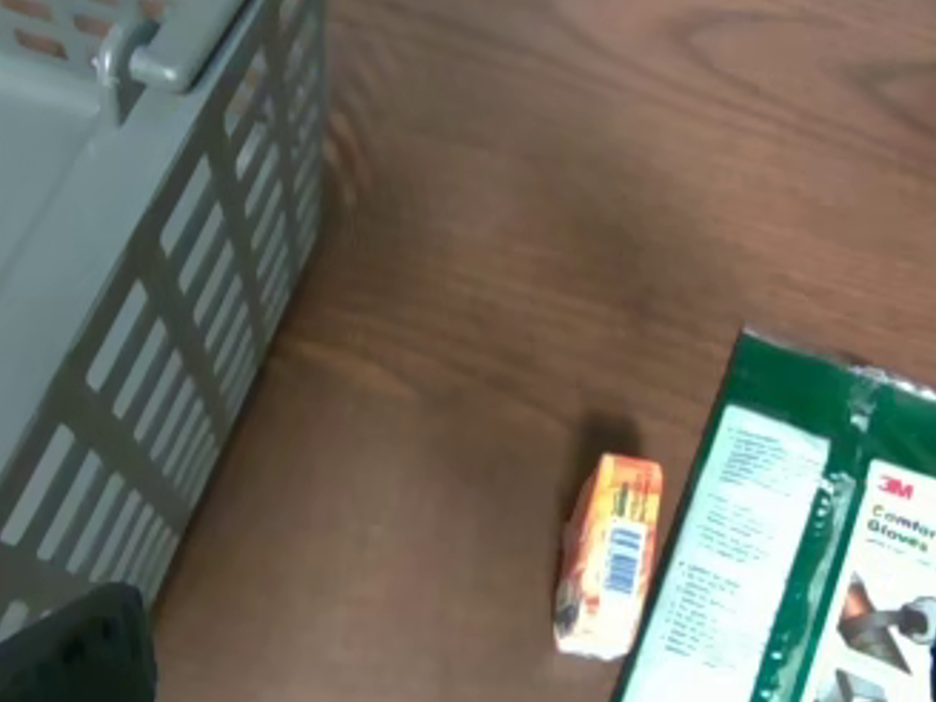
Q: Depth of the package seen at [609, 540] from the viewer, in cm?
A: 36.3 cm.
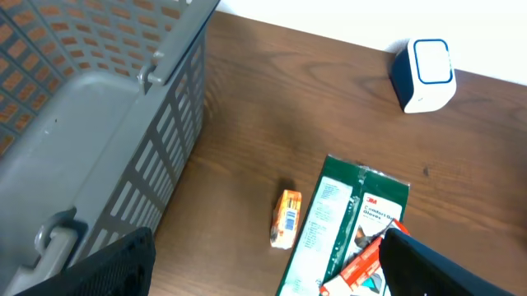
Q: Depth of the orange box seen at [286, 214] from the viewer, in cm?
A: 36.3 cm.
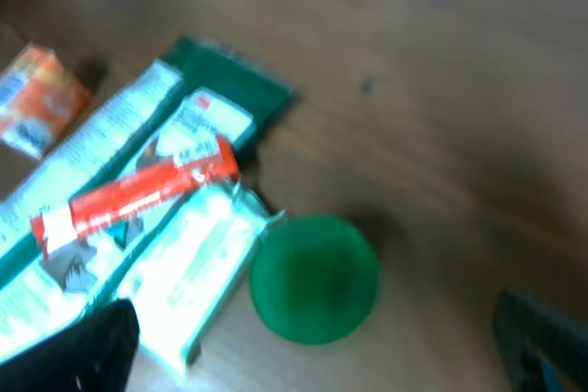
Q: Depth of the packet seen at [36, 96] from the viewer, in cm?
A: 27.3 cm.
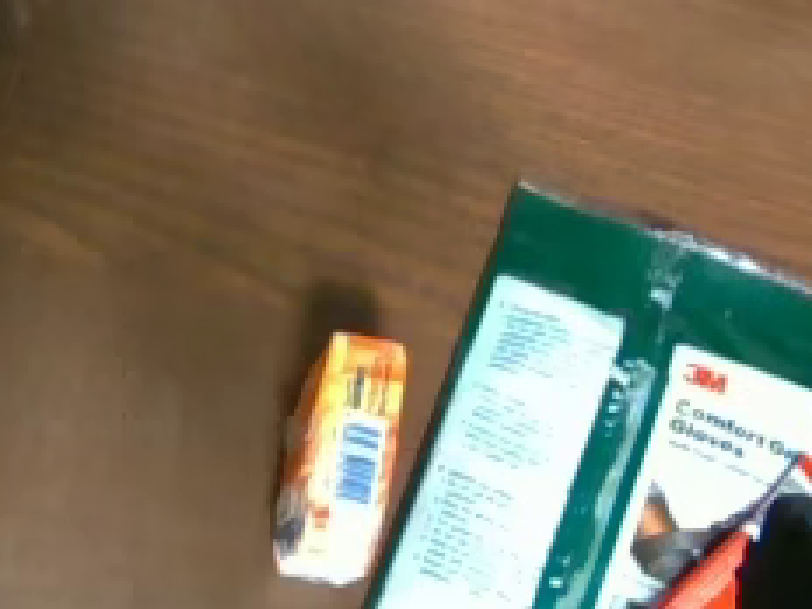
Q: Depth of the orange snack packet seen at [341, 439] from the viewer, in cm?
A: 36.2 cm.
